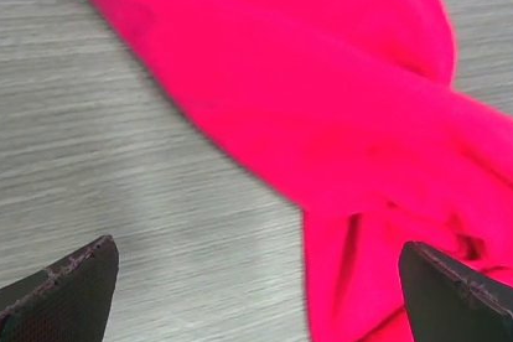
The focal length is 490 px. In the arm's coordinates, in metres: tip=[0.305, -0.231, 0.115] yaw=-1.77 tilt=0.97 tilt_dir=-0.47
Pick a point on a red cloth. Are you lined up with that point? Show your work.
Red cloth: pixel (285, 14)
Where the gripper would land, going straight down: (188, 238)
Error right in the picture ≈ 0.044 m
Error up in the picture ≈ 0.115 m
Picture right, in the arm's axes = (cos(yaw), sin(yaw)) = (cos(-1.77), sin(-1.77)) = (-0.198, -0.980)
Picture up, in the arm's axes = (-sin(yaw), cos(yaw)) = (0.980, -0.198)
Move = error right × picture right + error up × picture up = 0.044 × (-0.198, -0.980) + 0.115 × (0.980, -0.198) = (0.104, -0.066) m
New position = tip + move = (0.305, -0.231) + (0.104, -0.066) = (0.409, -0.297) m
Length of the move = √(0.104² + (-0.066)²) = 0.123 m
Lined up (within 0.02 m)? 0.123 ≥ 0.02, so no
